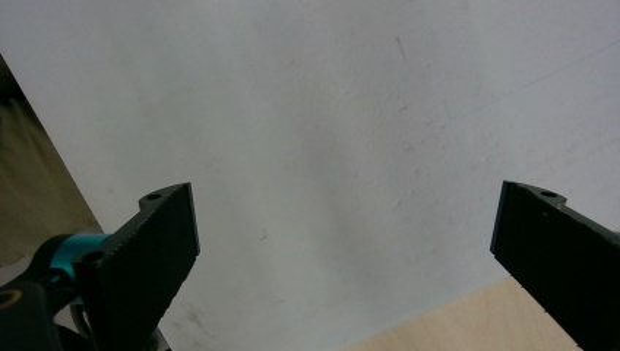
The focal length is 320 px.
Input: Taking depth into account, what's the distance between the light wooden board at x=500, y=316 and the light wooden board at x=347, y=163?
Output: 18.0 centimeters
